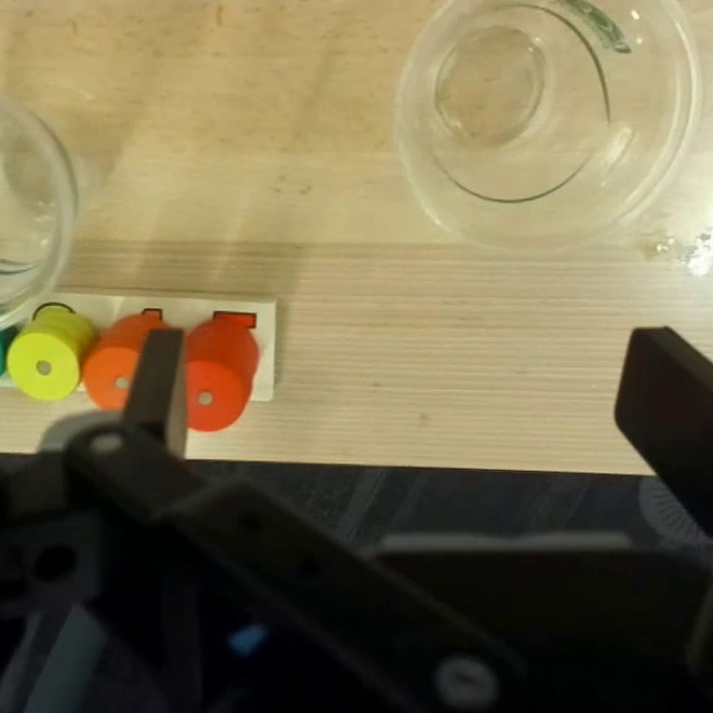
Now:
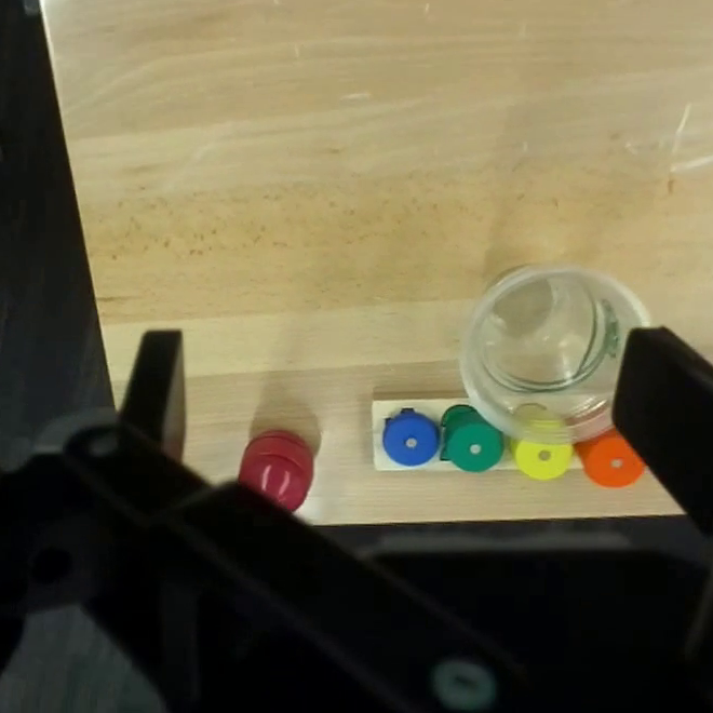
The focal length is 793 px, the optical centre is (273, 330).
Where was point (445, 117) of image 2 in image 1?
out of view
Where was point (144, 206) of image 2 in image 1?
out of view
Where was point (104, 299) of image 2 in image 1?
out of view
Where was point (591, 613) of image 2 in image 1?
on the gripper
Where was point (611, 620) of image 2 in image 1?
on the gripper
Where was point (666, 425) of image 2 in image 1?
on the gripper
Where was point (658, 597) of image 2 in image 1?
on the gripper
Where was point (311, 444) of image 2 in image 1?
out of view
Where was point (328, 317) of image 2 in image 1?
out of view
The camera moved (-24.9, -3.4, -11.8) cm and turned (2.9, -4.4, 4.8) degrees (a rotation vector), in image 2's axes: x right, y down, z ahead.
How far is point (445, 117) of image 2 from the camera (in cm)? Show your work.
Match in image 1: out of view, so can't triangulate
Depth ≈ 48.8 cm
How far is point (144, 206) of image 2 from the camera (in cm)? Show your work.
Match in image 1: out of view, so can't triangulate
Depth ≈ 53.5 cm
